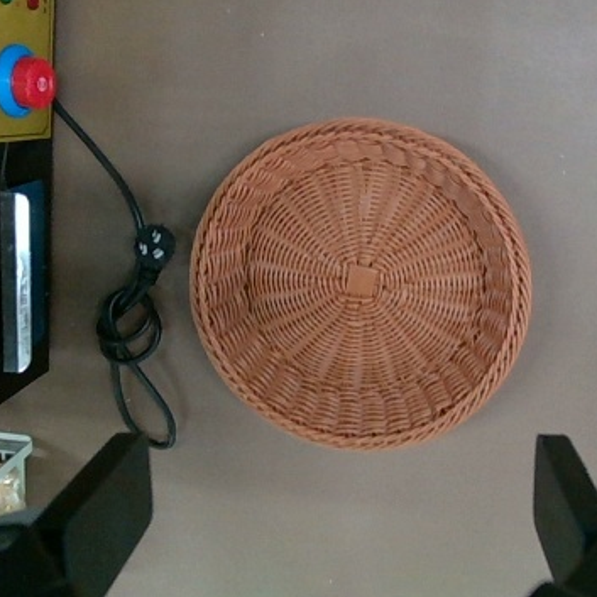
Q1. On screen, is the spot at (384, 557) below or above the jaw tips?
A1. Below

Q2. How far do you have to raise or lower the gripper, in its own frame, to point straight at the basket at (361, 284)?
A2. Down by 6.8 cm

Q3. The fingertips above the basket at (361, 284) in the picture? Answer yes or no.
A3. No

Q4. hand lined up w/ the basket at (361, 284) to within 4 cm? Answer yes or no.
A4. No

